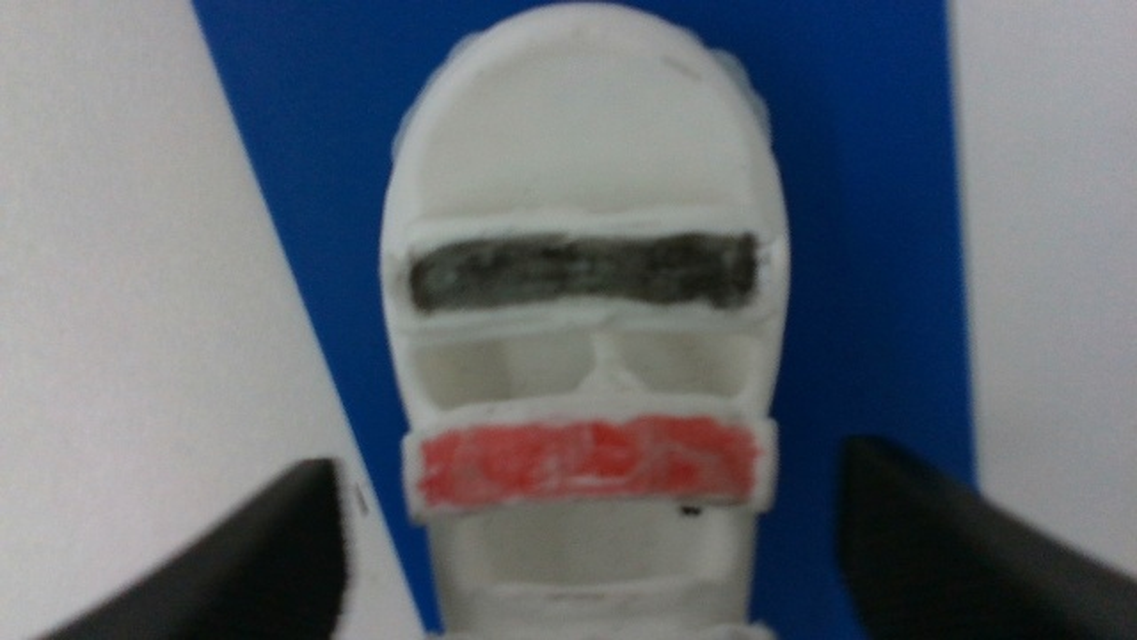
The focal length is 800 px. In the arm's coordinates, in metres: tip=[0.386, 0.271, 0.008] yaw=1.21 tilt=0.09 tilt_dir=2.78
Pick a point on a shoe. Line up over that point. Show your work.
Shoe: pixel (587, 320)
Going straight down, the gripper lands at: (606, 540)
Error right in the image ≈ -0.003 m
Error up in the image ≈ 0.037 m
Image right, in the arm's axes = (cos(yaw), sin(yaw)) = (cos(1.21), sin(1.21)) = (0.353, 0.936)
Image up, in the arm's axes = (-sin(yaw), cos(yaw)) = (-0.936, 0.353)
Move = error right × image right + error up × image up = -0.003 × (0.353, 0.936) + 0.037 × (-0.936, 0.353) = (-0.036, 0.010) m
Target = tip + move = (0.386, 0.271) + (-0.036, 0.010) = (0.350, 0.281) m
Distance to move = √((-0.036)² + 0.010²) = 0.037 m
Lined up before the move (within 0.02 m)? 0.037 ≥ 0.02, so no
